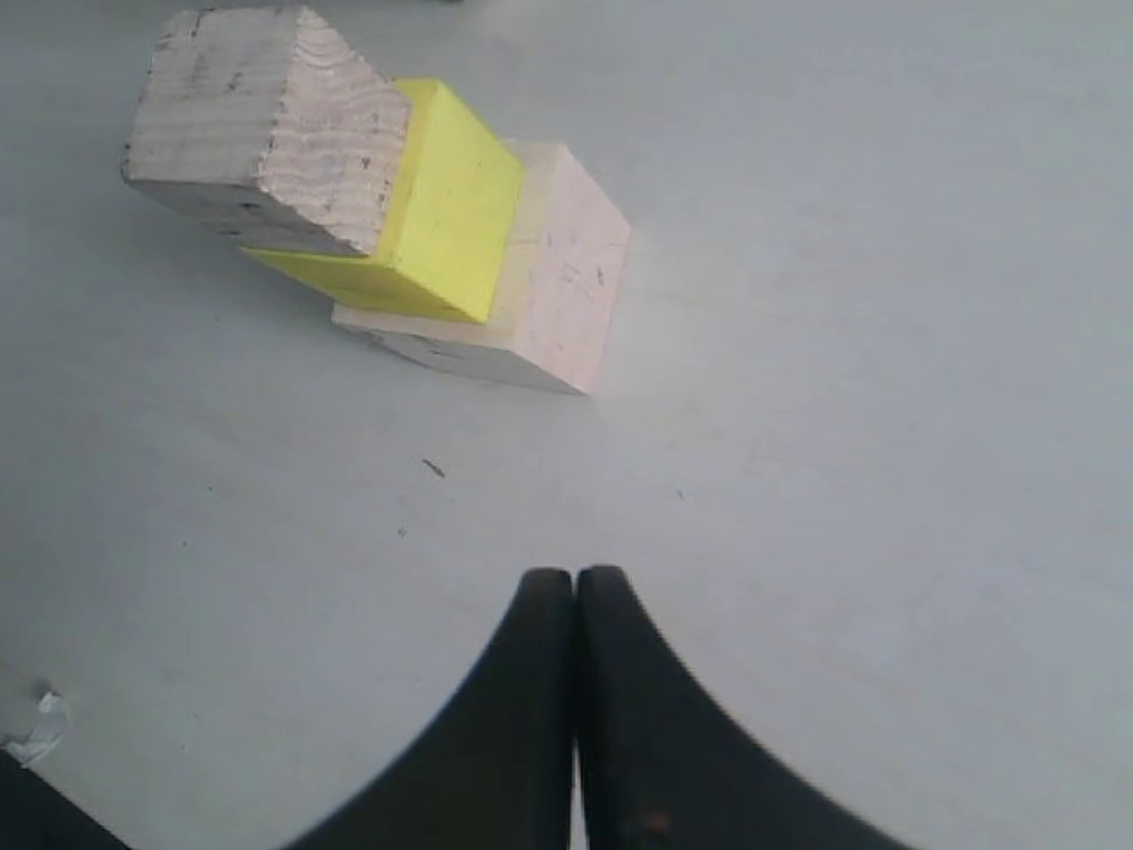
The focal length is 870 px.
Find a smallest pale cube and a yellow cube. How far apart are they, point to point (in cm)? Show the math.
Smallest pale cube: pixel (540, 340), depth ≈ 32.0 cm
Yellow cube: pixel (434, 264), depth ≈ 27.3 cm
Gap across the image ≈ 3.8 cm
Depth gap = 32.0 - 27.3 = 4.7 cm
Distance = √(gap across the image² + depth gap²) = √(3.8² + 4.7²) = 6.0 cm
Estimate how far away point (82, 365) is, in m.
0.503
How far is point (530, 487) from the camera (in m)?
0.373
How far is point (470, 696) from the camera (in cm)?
8.2
